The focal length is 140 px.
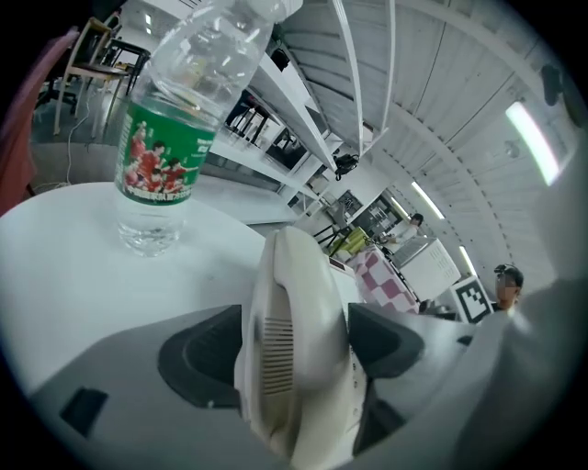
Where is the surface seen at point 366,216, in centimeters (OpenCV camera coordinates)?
(275.1, -80.8, 506.6)

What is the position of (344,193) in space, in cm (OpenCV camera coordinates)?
(184.4, -167.2, 502.1)

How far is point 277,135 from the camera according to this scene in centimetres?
321.3

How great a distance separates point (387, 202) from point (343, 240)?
13.345 ft

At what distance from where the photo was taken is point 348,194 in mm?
4978

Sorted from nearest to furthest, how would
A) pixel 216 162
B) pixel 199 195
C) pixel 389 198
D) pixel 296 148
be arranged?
pixel 199 195 < pixel 216 162 < pixel 296 148 < pixel 389 198

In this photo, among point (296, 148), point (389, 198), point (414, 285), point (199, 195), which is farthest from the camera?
point (389, 198)

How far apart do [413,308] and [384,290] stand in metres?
0.175

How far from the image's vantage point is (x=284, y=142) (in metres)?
2.541

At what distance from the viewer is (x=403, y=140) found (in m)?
2.324

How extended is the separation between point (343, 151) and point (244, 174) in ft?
15.124

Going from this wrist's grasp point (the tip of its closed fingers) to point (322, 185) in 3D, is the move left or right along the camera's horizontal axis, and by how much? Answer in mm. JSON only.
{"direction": "right", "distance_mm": 1047}

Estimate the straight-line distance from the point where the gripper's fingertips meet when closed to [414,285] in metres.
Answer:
0.782

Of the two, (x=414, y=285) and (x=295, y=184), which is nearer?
(x=414, y=285)

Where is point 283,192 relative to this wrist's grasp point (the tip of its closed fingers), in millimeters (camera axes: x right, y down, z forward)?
(-211, -779, 2080)

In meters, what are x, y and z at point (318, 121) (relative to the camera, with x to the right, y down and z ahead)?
(0.863, -4.450, 4.404)

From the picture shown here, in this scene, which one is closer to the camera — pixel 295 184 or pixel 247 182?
pixel 295 184

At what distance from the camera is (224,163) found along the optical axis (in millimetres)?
1188

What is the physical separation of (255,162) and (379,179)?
5.333 metres

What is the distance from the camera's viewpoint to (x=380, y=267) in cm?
54.9

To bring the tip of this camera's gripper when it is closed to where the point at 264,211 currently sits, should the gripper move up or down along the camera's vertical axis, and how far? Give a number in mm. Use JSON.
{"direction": "up", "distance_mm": 317}

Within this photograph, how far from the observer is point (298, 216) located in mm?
2118

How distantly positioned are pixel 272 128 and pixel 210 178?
10.595 ft

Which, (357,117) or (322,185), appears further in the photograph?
(322,185)

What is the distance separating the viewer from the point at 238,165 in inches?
52.34

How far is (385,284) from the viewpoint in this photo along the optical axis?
54.0 centimetres

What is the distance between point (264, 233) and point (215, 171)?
81.1 cm
